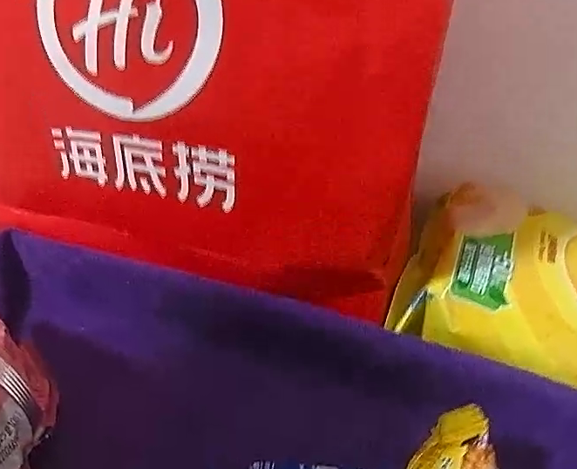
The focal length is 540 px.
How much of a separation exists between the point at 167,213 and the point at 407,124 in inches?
4.41

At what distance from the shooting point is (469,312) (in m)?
0.227

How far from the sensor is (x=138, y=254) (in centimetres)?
25.4

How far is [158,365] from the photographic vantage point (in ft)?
0.785

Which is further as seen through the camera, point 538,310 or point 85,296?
point 85,296

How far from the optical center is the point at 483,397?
0.207 meters

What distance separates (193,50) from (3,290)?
0.544ft

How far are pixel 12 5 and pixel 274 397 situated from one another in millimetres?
205

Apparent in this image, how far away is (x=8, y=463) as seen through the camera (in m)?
0.178

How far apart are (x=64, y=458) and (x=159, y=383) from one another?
2.19 inches

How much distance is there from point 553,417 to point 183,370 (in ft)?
0.540

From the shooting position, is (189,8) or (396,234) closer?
(189,8)

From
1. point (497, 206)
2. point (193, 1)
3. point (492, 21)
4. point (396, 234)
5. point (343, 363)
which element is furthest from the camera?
point (497, 206)

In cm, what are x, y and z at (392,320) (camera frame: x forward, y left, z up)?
(23.7, -4.7, -3.8)

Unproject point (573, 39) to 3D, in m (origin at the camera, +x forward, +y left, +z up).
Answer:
(0.236, -0.138, 0.108)

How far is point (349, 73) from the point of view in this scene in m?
0.167

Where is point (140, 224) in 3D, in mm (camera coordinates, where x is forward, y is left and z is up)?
(242, 68, 7)

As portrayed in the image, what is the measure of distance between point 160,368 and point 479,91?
0.214 metres

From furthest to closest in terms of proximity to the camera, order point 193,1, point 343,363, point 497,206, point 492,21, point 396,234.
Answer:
point 497,206 > point 492,21 > point 343,363 > point 396,234 > point 193,1

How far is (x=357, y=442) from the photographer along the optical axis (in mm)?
206

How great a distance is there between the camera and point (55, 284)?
26.6cm

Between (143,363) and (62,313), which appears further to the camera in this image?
(62,313)

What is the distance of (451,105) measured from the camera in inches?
11.02
